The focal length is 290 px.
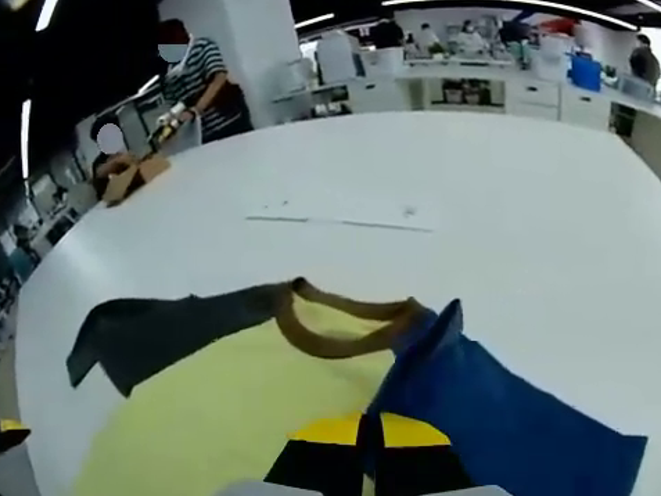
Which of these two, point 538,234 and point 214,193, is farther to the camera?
point 214,193

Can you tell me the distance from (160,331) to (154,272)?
0.16 meters

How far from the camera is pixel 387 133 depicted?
640 millimetres

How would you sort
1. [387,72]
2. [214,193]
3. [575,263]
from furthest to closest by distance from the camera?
[387,72]
[214,193]
[575,263]

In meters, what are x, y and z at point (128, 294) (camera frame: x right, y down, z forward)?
(-0.330, 0.064, 0.390)

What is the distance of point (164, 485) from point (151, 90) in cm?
523.5

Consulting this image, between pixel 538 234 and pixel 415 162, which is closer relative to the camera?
pixel 538 234

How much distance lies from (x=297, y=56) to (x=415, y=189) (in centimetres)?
320.5

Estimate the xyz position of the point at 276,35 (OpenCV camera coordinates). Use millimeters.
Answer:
(-648, -2284, 2513)

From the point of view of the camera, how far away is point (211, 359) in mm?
239

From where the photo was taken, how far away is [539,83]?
1.36 m

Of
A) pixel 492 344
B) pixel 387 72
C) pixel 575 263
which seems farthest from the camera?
pixel 387 72

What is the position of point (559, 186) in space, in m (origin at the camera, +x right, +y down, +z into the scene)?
(0.330, -0.101, 0.331)

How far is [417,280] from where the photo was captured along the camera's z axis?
264mm

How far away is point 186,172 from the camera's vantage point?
0.89 meters

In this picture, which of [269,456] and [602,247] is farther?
[602,247]

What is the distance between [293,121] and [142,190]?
2129 millimetres

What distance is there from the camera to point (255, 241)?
15.54 inches

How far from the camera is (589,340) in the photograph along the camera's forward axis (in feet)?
0.51

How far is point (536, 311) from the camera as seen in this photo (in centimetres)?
19.7

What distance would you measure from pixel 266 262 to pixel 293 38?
3380 millimetres

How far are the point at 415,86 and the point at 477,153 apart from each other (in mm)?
2197

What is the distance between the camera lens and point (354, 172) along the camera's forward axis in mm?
493
